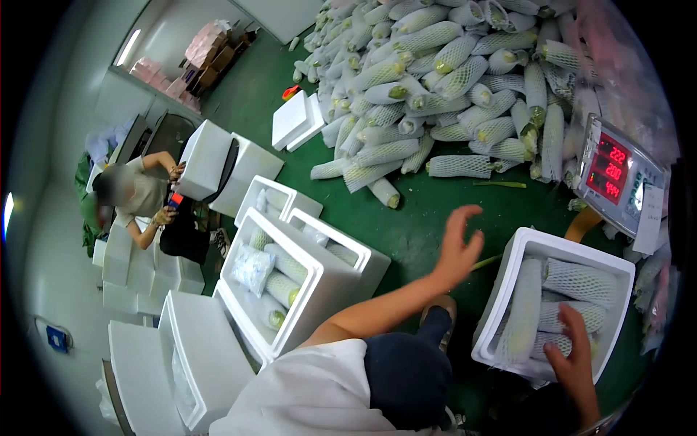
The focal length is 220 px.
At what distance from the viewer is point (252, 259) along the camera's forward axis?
542 millimetres

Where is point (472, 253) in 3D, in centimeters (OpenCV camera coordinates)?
(22.0, 6.7, 33.7)

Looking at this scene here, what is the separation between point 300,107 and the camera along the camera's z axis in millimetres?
1166

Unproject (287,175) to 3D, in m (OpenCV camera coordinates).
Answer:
(-0.311, -0.210, 1.159)

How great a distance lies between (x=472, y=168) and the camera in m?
0.605

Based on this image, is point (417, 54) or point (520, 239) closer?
point (520, 239)

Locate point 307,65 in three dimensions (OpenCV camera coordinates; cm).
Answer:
(-27.7, -109.7, 136.9)

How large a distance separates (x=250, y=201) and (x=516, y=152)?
1.048 m

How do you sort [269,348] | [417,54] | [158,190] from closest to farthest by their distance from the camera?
[269,348]
[417,54]
[158,190]

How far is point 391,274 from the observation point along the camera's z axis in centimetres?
71.6

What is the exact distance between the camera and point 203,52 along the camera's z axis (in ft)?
10.620

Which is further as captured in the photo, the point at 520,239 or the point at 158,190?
the point at 158,190

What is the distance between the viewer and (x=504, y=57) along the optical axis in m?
0.354

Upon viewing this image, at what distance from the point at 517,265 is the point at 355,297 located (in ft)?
1.409

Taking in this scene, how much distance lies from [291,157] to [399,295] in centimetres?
104.1

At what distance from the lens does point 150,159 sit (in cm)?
85.3

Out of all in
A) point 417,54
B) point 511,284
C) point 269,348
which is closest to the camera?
point 511,284

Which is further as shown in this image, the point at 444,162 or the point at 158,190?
the point at 158,190

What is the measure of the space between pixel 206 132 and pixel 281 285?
90.1 cm

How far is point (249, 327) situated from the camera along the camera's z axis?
47.5cm

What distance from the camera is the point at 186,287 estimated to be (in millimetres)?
1172

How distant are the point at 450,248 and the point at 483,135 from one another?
37.0 cm

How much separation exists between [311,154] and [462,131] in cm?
74.3
